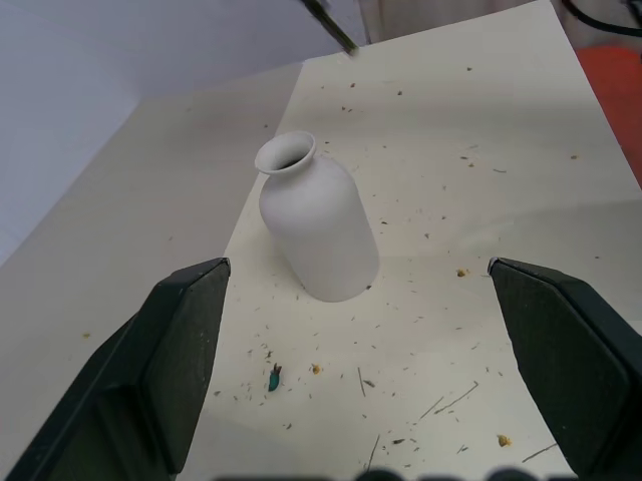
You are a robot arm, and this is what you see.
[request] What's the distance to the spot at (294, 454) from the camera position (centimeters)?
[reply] ~27.3cm
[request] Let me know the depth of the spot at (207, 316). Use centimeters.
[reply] ~8.7cm
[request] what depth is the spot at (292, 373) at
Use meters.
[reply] ~0.315m
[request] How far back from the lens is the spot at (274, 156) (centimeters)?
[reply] ~28.1cm
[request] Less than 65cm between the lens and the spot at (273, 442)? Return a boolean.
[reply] true
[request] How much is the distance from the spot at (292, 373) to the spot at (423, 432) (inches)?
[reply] ~4.3in
